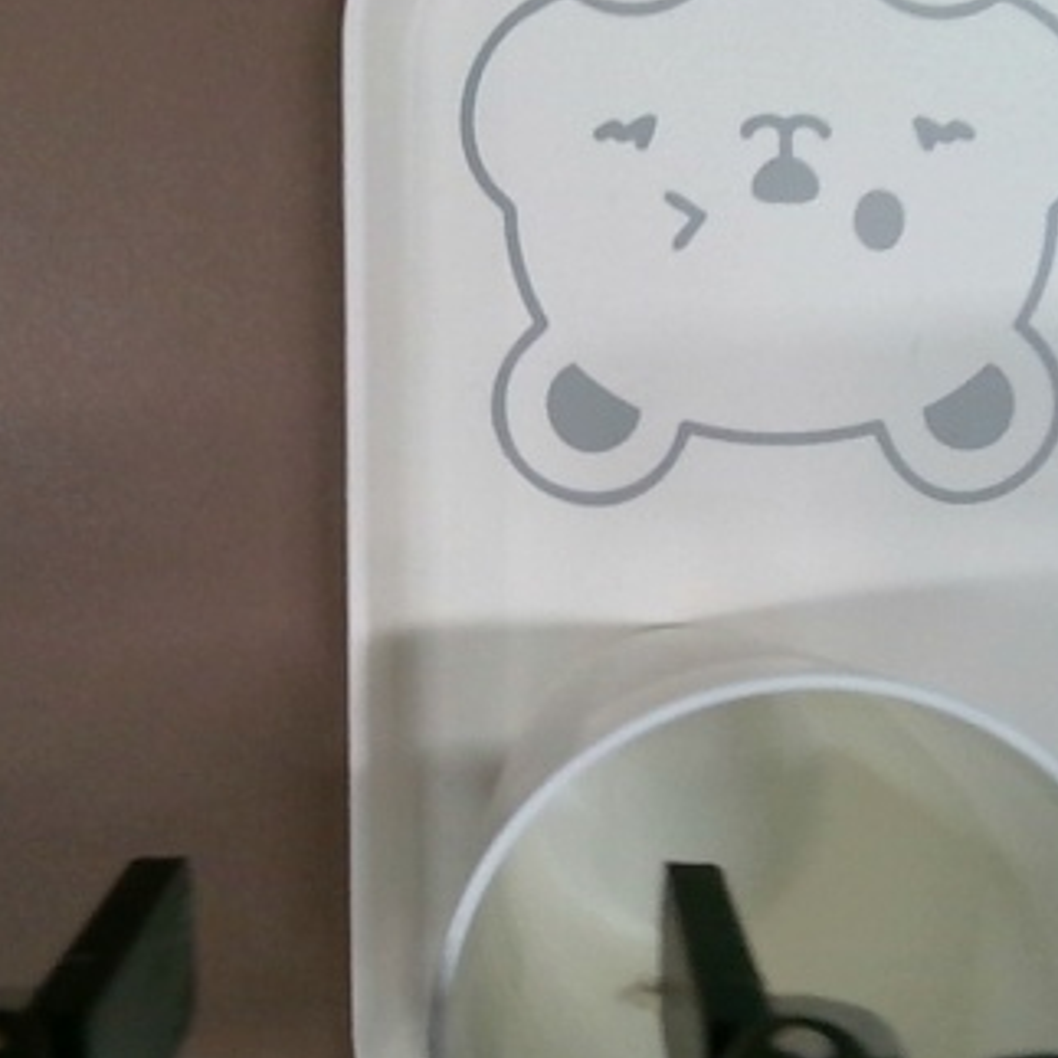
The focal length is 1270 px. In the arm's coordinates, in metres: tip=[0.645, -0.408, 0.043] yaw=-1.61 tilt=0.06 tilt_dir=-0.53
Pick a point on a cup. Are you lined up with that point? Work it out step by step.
Cup: at (886, 869)
Where the gripper would land: (422, 966)
Error right in the picture ≈ 0.072 m
Error up in the picture ≈ -0.002 m
Picture right, in the arm's axes = (cos(yaw), sin(yaw)) = (cos(-1.61), sin(-1.61)) = (-0.039, -0.999)
Picture up, in the arm's axes = (-sin(yaw), cos(yaw)) = (0.999, -0.039)
Move = error right × picture right + error up × picture up = 0.072 × (-0.039, -0.999) + (-0.002) × (0.999, -0.039) = (-0.005, -0.072) m
Goal = tip + move = (0.645, -0.408) + (-0.005, -0.072) = (0.640, -0.480) m
Distance to move = √((-0.005)² + (-0.072)²) = 0.072 m
Lined up (within 0.02 m)? 0.072 ≥ 0.02, so no
